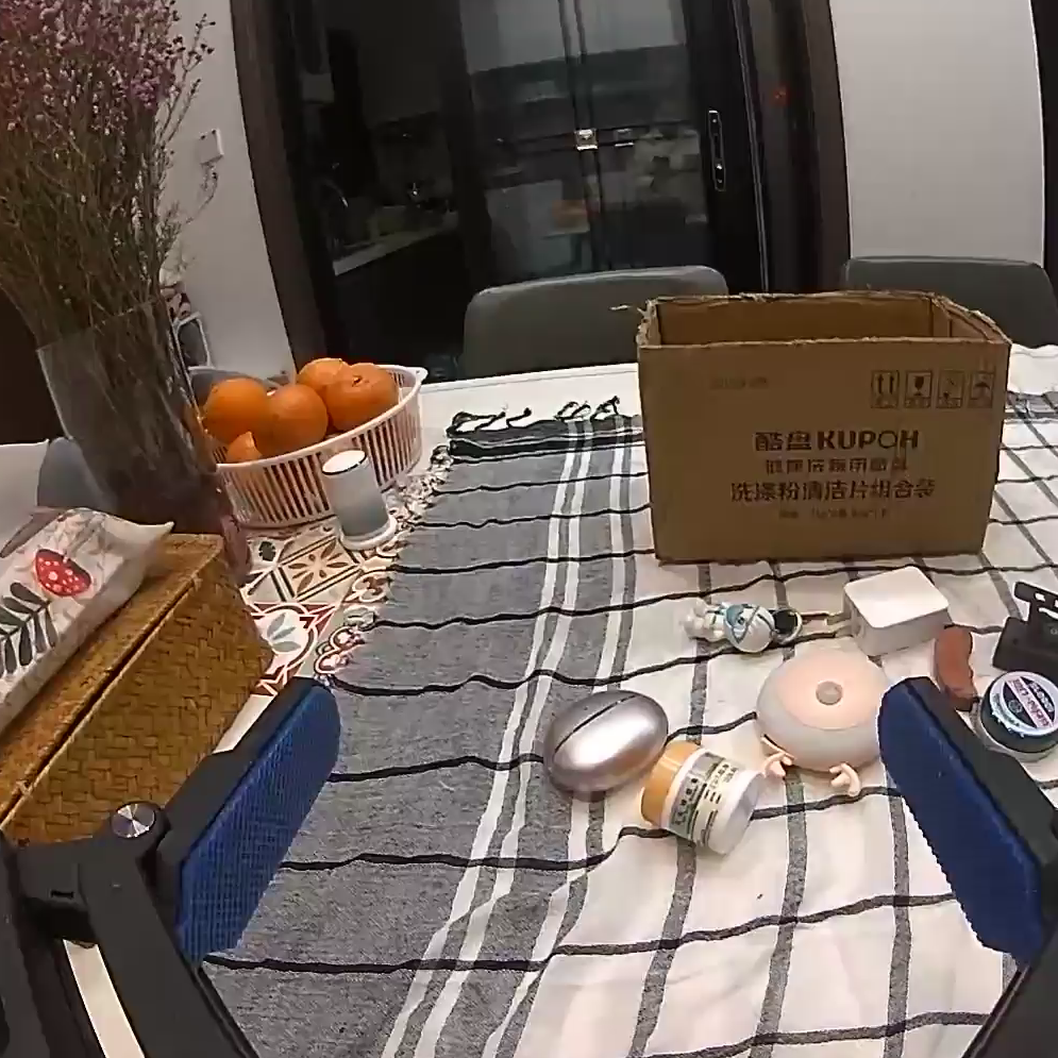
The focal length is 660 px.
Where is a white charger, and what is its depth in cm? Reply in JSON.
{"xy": [895, 611], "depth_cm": 34.2}
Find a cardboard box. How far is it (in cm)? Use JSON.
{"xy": [819, 424], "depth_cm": 37.5}
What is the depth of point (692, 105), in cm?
147.0
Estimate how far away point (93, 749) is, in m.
0.232
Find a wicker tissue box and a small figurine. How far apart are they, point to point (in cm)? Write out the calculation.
Wicker tissue box: pixel (157, 684), depth ≈ 28.7 cm
Small figurine: pixel (749, 626), depth ≈ 35.2 cm
Offset across the image ≈ 32.7 cm
Depth offset = 35.2 - 28.7 = 6.5 cm
Distance = √(offset across the image² + depth offset²) = √(32.7² + 6.5²) = 33.3 cm
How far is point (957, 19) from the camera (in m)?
1.151
